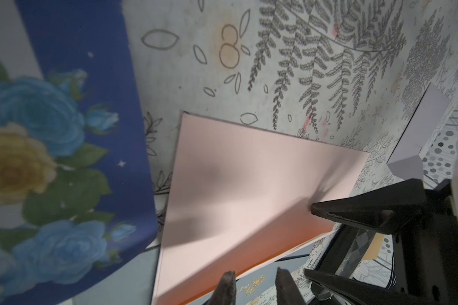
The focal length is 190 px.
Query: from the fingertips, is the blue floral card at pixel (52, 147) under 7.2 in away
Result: Yes.
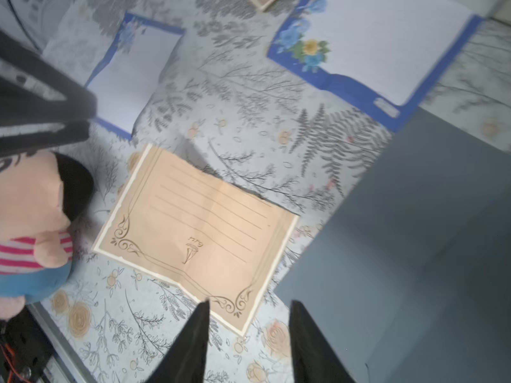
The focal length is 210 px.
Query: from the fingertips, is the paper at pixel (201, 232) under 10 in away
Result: Yes.
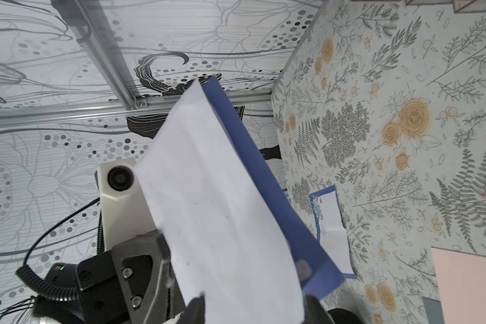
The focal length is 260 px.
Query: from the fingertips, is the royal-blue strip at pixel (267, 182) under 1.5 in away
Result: No.
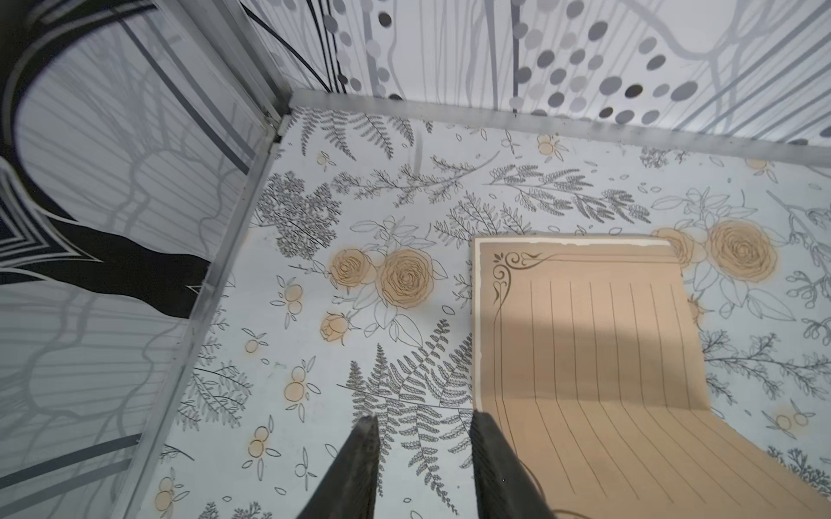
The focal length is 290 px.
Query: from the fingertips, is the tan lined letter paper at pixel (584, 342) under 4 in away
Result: No.
